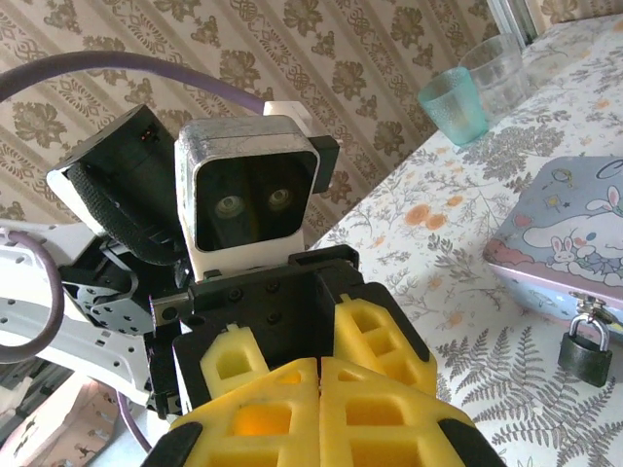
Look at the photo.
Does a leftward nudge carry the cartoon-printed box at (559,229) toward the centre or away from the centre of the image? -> Toward the centre
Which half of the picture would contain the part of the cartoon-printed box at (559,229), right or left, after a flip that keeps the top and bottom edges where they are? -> Left
